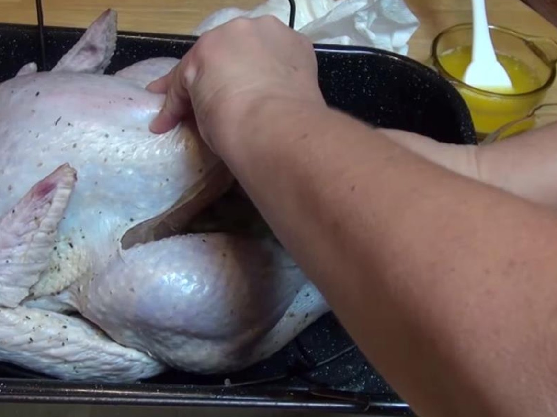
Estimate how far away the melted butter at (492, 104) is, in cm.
101.8
